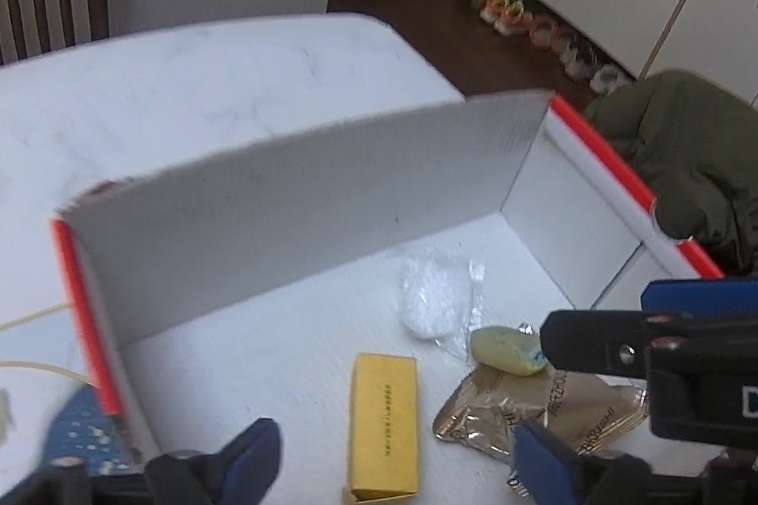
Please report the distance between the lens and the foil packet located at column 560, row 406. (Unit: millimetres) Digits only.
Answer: 252
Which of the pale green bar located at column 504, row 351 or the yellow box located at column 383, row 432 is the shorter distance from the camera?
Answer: yellow box
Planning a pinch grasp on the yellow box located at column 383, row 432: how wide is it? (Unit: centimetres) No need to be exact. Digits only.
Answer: 3
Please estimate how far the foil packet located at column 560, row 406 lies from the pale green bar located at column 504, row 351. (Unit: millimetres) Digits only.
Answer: 48
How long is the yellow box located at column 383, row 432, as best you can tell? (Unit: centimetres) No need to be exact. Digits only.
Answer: 7
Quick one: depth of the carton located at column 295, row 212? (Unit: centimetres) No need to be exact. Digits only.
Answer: 27
